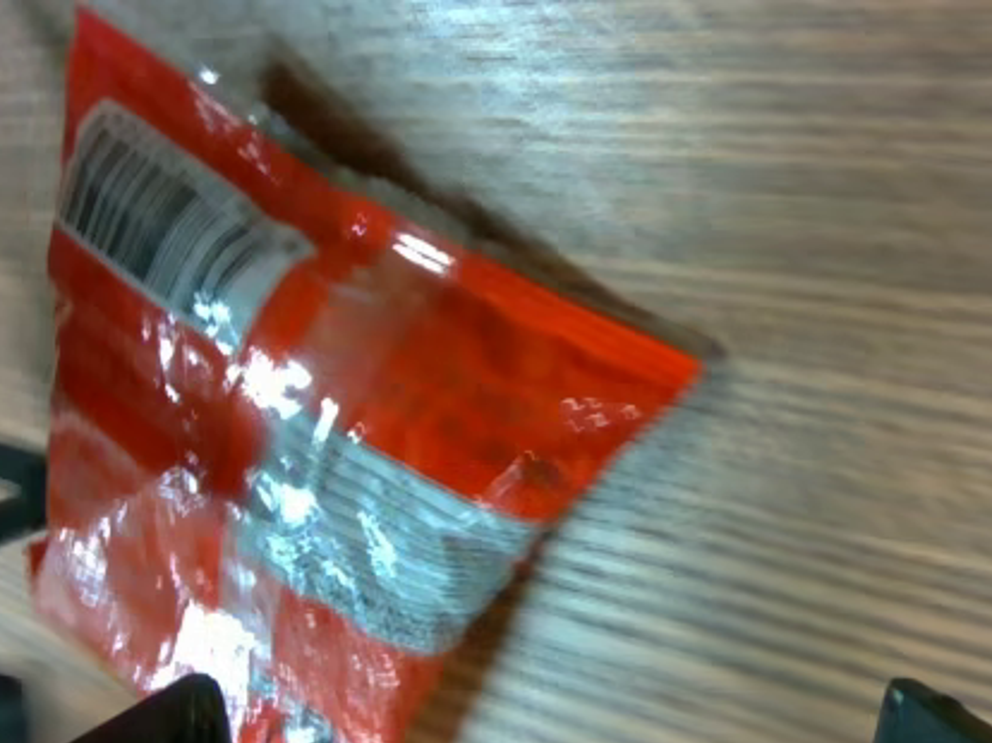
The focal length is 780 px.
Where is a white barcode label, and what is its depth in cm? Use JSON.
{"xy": [156, 214], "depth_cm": 12.2}
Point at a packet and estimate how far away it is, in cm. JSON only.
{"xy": [348, 408], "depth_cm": 11.5}
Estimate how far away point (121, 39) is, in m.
0.12
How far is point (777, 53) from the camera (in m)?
0.10
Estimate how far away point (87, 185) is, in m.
0.12
